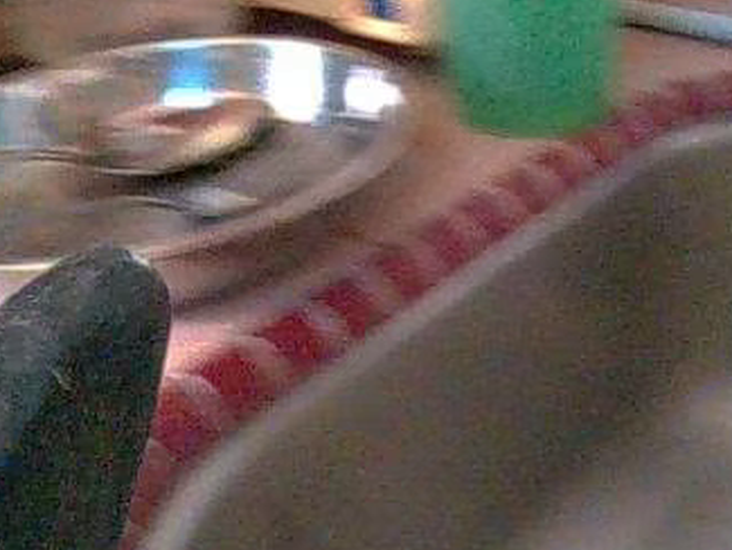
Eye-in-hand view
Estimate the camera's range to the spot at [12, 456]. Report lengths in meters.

About 0.066 meters.

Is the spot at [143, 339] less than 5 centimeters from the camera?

Nope.

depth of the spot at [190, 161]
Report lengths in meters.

About 0.316 meters.

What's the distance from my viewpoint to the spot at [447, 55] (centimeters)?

About 33.6 centimeters.

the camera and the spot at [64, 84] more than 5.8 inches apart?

Yep.

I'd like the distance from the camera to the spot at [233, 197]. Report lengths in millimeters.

About 304 millimeters.

